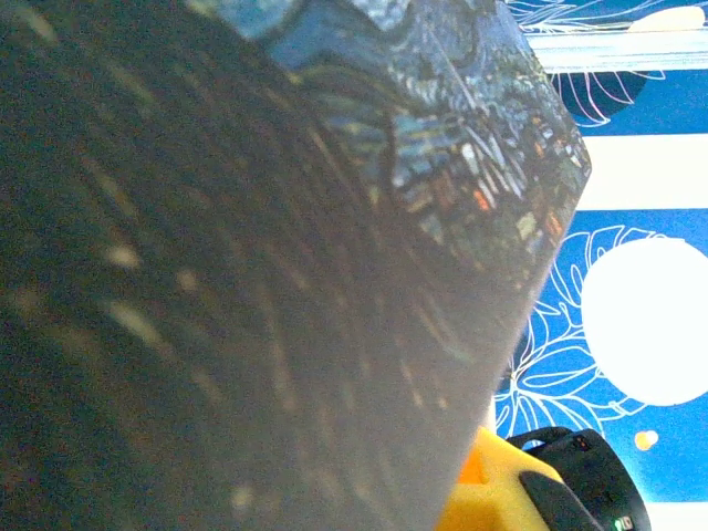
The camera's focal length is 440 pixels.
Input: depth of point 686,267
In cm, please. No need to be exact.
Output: 63 cm
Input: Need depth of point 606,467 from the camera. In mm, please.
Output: 217 mm
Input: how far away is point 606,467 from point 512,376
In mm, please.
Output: 417 mm
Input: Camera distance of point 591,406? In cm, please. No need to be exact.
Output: 61 cm
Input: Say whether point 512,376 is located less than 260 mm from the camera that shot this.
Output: no
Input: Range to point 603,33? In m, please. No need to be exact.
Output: 0.62 m
